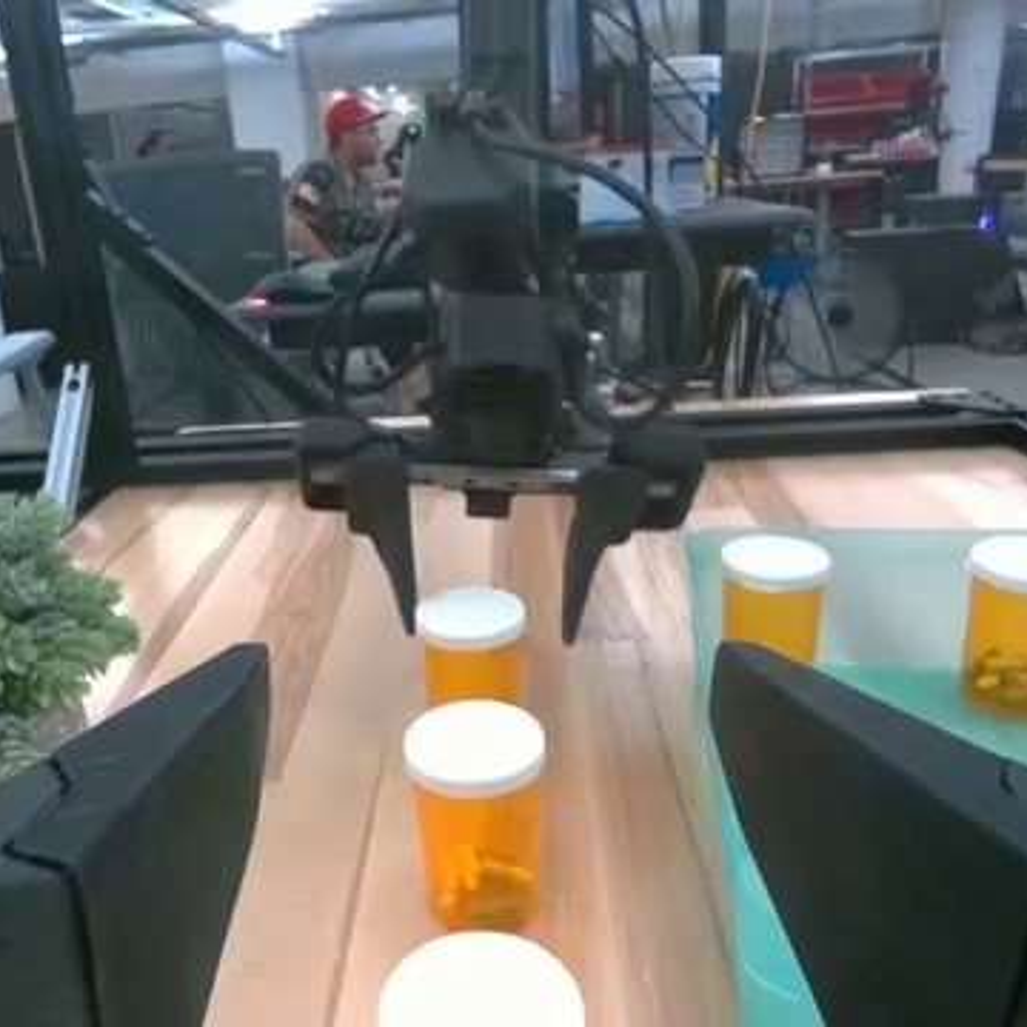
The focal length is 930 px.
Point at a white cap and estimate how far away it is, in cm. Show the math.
Pixel: (480, 979)
Opposite edges: (389, 979), (571, 979)
Span in the image = 571 − 389 = 182 px
Actual span ≈ 4.2 cm
Distance = focal length × actual span ÷ span in the image = 930 × 4.2 ÷ 182 = 21.5 cm
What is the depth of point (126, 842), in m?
0.066
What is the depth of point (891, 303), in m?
3.325
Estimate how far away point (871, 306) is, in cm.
331.4
